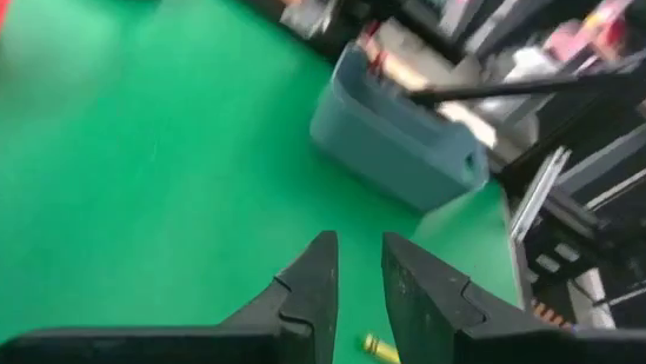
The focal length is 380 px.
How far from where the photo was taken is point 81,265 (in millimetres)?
235

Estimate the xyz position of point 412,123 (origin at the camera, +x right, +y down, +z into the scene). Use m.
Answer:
(0.120, -0.079, 0.511)

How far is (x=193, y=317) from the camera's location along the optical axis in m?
0.251

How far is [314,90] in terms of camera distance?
502 mm

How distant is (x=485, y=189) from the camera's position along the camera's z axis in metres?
0.584

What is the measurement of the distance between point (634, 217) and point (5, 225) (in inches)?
32.31

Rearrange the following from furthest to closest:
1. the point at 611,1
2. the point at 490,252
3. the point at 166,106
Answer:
1. the point at 490,252
2. the point at 166,106
3. the point at 611,1

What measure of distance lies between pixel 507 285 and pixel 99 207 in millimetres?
437

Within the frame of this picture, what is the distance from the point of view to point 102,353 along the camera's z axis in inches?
1.41

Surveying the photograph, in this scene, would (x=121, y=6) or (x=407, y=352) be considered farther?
(x=121, y=6)

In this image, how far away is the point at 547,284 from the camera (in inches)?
27.62

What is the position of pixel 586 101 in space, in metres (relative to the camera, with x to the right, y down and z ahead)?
(0.366, -0.111, 0.520)

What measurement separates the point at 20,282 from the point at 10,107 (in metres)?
0.136

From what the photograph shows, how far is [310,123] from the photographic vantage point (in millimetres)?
450

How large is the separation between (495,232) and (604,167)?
202.5cm

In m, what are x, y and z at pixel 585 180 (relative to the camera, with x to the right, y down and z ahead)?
(1.491, -0.007, 2.130)

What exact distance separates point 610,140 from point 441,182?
7.220 ft

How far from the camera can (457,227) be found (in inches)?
18.72

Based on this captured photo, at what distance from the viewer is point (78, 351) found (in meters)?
0.036

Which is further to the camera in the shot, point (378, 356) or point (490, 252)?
point (490, 252)

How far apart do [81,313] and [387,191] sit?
1.011ft

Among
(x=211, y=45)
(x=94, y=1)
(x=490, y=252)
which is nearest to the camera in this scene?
(x=94, y=1)

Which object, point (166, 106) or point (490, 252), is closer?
point (166, 106)
